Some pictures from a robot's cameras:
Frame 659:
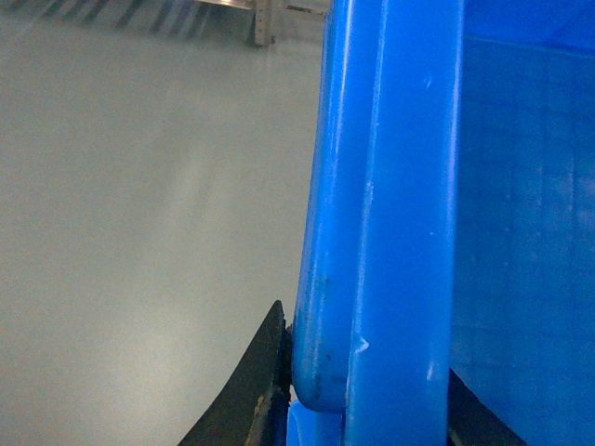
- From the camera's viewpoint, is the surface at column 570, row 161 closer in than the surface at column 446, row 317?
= No.
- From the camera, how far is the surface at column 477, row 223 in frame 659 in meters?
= 0.235
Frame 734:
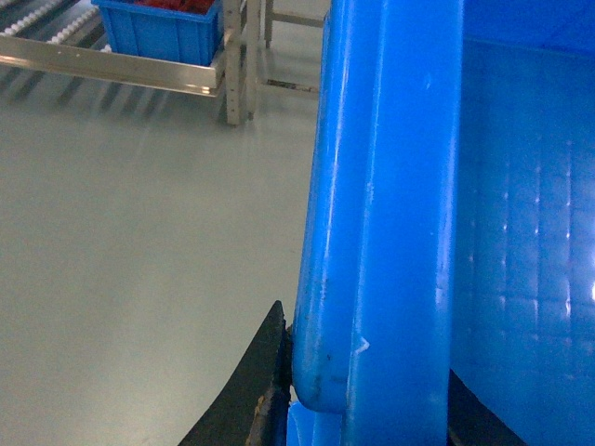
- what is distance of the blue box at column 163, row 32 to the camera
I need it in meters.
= 1.116
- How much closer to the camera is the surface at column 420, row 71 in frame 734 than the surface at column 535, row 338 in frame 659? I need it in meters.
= 0.158
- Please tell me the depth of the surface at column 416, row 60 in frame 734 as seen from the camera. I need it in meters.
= 0.067
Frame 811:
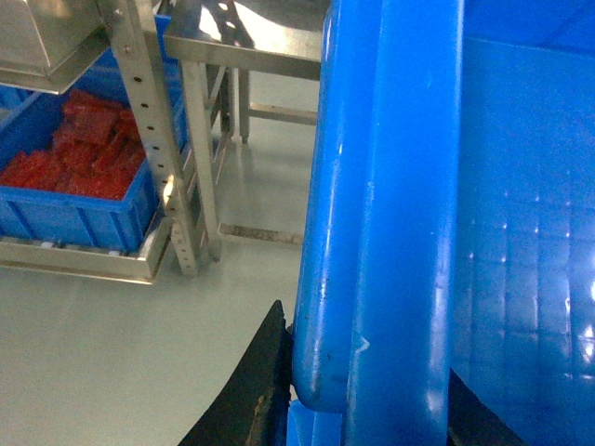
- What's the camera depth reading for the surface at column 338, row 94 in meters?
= 0.075
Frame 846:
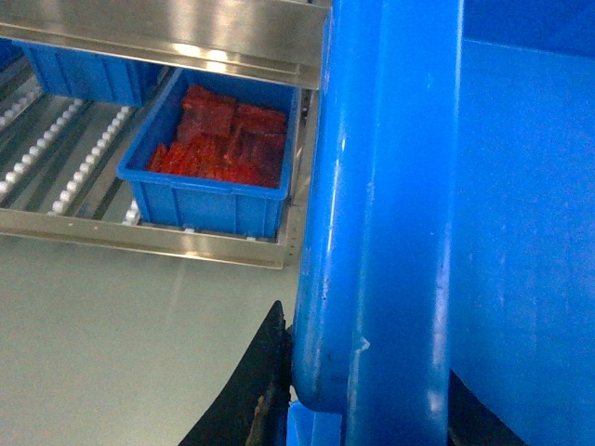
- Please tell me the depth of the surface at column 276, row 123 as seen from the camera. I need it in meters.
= 1.062
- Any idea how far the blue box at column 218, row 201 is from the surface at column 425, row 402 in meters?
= 0.796
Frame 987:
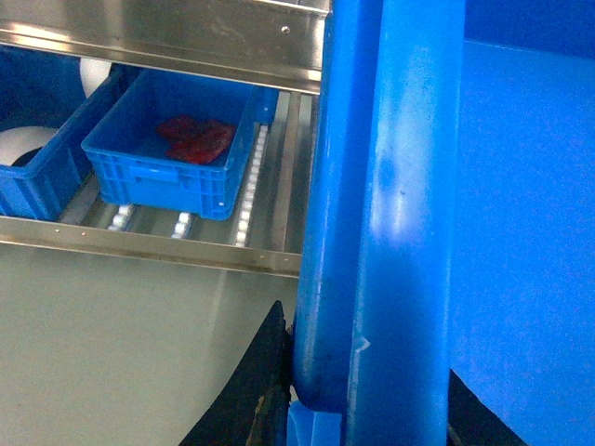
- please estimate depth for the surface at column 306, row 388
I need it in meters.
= 0.075
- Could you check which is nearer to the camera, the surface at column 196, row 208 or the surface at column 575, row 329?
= surface at column 575, row 329
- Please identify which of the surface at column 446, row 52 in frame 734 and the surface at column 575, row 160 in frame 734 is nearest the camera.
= surface at column 446, row 52 in frame 734
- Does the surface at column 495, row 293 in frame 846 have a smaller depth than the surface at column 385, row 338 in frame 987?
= No.
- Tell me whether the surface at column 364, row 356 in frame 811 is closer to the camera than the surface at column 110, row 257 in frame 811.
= Yes.
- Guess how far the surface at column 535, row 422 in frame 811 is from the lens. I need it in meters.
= 0.213
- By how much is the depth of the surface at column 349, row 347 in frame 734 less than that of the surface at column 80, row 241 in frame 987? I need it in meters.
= 0.775
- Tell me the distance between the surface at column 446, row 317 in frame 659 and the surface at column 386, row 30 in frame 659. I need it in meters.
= 0.052
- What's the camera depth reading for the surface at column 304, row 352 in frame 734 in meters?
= 0.071
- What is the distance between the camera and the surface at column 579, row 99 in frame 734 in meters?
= 0.248
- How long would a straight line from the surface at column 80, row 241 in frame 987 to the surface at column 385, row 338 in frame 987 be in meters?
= 0.939
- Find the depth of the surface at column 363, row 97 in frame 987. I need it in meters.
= 0.076
